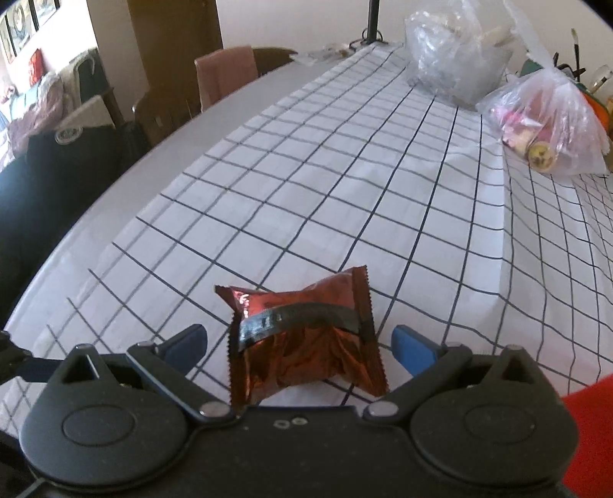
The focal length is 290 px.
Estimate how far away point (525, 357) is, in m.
0.07
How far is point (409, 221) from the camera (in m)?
0.25
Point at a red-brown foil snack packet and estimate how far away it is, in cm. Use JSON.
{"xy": [316, 332], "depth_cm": 13.3}
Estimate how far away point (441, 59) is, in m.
0.35
